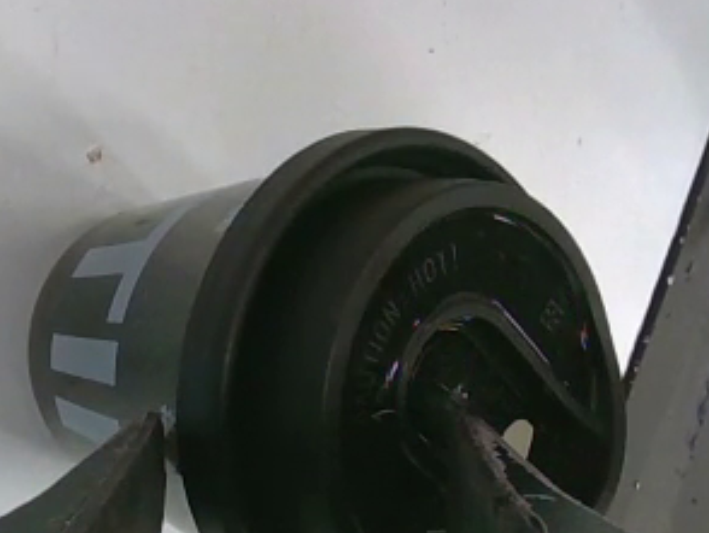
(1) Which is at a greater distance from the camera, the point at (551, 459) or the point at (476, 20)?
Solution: the point at (476, 20)
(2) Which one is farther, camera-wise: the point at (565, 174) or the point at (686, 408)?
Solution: the point at (686, 408)
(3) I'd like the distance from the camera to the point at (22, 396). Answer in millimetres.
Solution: 207mm
